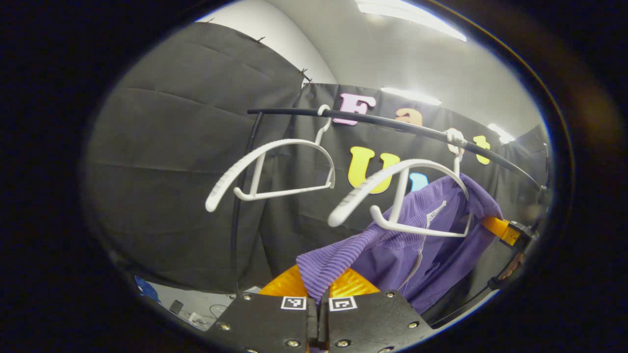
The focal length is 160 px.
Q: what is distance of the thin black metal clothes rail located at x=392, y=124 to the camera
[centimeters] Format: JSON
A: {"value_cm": 26.0}
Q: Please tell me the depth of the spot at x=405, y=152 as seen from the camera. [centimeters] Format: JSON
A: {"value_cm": 100.4}
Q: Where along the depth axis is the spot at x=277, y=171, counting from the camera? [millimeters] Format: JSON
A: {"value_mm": 1159}
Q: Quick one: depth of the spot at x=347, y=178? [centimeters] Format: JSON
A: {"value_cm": 107.5}
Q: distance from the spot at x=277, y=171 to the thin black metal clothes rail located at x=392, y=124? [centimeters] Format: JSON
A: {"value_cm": 99.4}
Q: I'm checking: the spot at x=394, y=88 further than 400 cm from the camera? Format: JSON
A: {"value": false}
